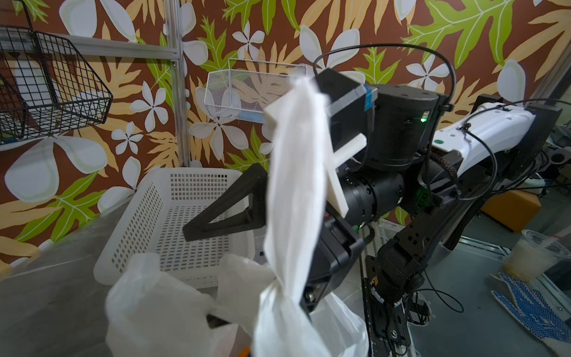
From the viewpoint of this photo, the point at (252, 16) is 57.5 cm away.
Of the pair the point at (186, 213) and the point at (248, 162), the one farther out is the point at (248, 162).
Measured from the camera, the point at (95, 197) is 54.7 cm away.
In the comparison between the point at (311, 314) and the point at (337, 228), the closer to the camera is the point at (337, 228).
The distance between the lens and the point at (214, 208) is 15.7 cm.
